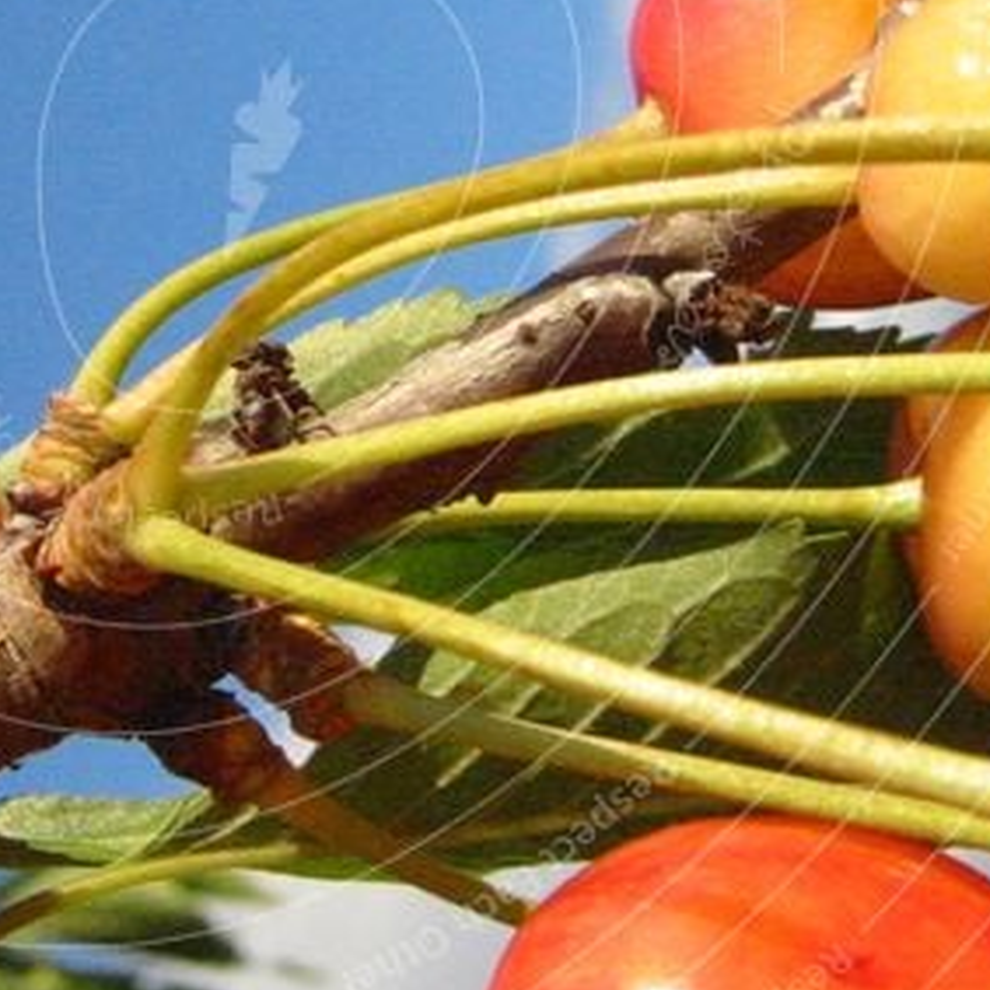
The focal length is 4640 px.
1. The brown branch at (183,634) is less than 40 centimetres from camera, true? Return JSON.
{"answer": true}
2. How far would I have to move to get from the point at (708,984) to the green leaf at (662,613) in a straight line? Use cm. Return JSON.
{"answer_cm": 3.7}
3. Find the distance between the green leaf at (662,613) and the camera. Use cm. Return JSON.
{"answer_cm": 18.7}
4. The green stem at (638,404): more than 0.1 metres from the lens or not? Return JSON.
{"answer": true}
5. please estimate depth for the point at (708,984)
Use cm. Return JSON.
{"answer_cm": 15.2}
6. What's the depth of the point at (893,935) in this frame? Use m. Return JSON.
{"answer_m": 0.153}
